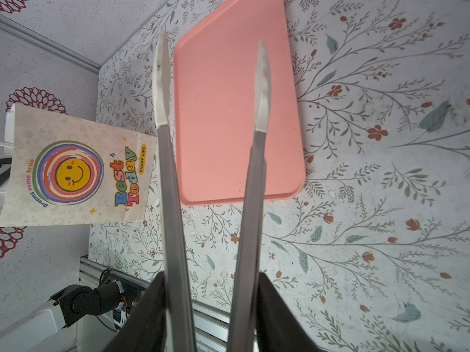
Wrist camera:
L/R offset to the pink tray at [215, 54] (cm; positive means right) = 1.1
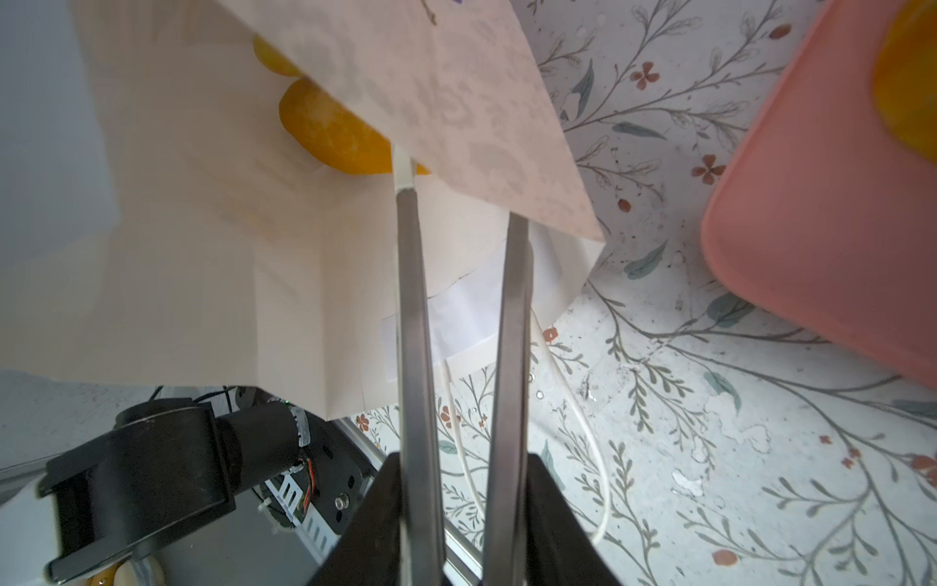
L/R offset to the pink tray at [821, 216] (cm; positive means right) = 16.4
